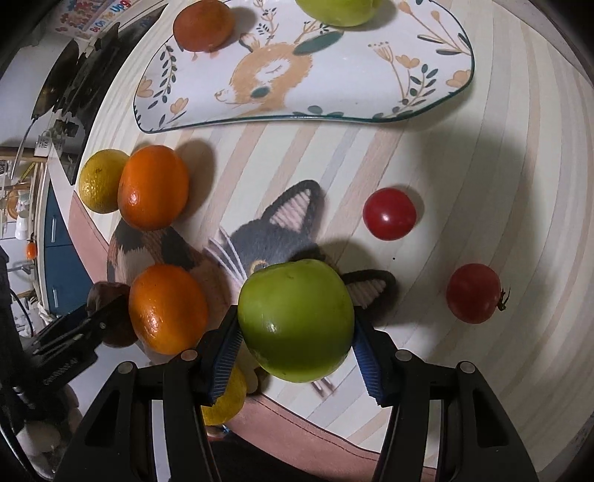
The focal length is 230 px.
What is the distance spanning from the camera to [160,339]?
121 millimetres

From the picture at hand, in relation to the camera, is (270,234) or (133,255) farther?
(133,255)

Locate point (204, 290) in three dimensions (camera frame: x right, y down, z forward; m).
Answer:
(-0.067, 0.028, 0.160)

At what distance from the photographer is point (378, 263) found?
0.395 ft

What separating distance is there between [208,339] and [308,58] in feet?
0.57

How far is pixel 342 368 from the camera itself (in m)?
0.13

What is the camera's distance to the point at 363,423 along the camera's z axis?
0.422 feet

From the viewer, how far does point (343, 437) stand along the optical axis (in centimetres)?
13.4

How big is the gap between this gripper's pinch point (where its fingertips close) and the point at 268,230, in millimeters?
54

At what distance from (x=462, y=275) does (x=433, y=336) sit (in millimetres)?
44

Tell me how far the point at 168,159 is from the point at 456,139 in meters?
0.18

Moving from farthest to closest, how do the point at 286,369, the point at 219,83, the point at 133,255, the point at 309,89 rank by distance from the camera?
the point at 133,255, the point at 219,83, the point at 309,89, the point at 286,369

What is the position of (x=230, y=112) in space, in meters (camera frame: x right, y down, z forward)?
(-0.040, -0.087, 0.119)

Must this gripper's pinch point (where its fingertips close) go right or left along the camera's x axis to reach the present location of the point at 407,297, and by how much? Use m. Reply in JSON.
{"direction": "right", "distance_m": 0.061}

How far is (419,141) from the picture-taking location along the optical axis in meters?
0.11

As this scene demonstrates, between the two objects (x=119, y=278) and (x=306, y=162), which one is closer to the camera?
(x=306, y=162)

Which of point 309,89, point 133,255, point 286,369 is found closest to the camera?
point 286,369

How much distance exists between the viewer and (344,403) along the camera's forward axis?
13.2 cm

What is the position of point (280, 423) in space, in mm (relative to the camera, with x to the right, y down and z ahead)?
(-13, 140, 150)

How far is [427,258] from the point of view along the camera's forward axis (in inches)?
4.38

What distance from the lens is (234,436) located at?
0.17m

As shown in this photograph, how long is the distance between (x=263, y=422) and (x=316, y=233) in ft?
0.54

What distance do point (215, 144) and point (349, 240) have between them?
0.12m

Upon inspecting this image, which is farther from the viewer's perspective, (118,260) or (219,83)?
(118,260)

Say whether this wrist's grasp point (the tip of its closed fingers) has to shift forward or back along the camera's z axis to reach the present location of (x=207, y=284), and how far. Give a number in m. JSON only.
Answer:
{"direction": "forward", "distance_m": 0.029}

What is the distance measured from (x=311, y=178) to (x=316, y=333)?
0.09 meters

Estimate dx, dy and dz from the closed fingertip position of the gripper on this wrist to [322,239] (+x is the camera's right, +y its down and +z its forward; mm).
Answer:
(14, -44, 0)
